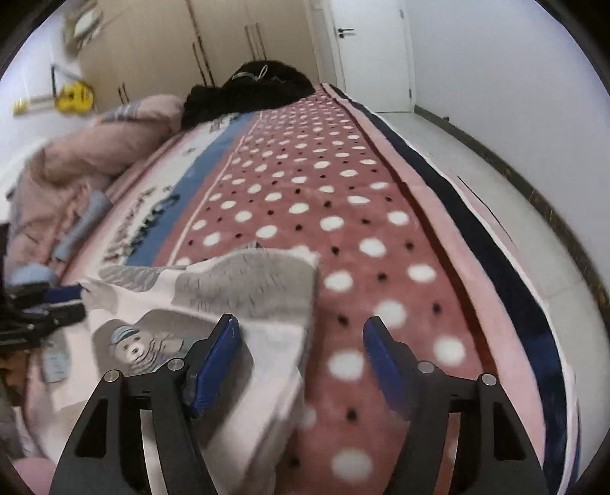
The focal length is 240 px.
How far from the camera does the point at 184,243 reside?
23.9 centimetres

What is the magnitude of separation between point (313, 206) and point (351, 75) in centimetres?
247.6

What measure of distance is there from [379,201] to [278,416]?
19.3 centimetres

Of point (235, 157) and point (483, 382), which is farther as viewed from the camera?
point (235, 157)

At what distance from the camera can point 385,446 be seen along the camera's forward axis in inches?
3.24

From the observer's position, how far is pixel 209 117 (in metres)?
0.810

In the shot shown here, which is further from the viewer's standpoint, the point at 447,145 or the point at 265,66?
the point at 447,145

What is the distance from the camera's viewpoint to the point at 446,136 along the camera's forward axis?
154.7 centimetres

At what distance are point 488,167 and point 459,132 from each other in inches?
19.38

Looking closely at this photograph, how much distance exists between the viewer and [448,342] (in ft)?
0.360

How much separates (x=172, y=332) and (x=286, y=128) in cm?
48.8

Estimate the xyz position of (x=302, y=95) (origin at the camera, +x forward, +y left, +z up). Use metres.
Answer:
(0.697, -0.013, 0.594)

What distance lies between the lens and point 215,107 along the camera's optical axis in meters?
0.789

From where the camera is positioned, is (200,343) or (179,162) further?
(179,162)

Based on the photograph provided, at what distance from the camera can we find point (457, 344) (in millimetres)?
107

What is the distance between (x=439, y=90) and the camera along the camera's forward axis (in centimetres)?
145.2

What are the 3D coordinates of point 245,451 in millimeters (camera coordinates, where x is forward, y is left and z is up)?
(68, 21, -76)
